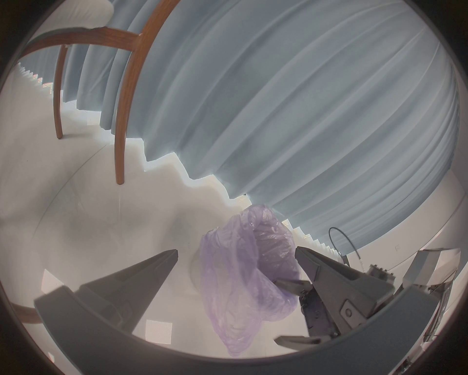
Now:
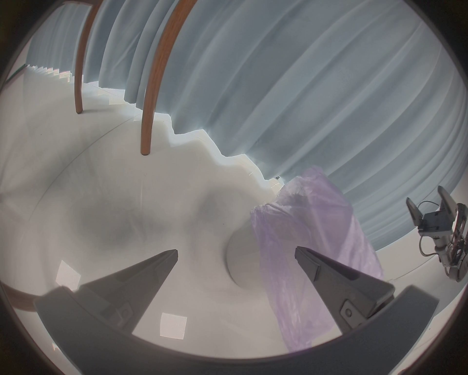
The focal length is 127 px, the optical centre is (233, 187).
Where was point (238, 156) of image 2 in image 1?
[206, 177]
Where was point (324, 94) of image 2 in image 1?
[285, 123]
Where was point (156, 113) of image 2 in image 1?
[130, 137]
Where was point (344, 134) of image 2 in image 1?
[305, 158]
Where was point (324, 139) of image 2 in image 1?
[286, 162]
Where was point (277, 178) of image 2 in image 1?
[244, 194]
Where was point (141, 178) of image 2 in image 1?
[118, 205]
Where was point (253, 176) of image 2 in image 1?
[220, 195]
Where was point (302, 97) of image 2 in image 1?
[264, 125]
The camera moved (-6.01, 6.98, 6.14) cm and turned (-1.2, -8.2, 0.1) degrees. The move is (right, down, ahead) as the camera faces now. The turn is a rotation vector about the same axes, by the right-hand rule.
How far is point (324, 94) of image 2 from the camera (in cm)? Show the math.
Same point in image 1: (285, 123)
Lens distortion: too large to triangulate
Depth by eye: about 29.0 cm
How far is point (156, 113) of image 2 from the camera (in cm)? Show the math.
Same point in image 1: (130, 137)
Lens distortion: too large to triangulate
Depth by eye: about 39.5 cm
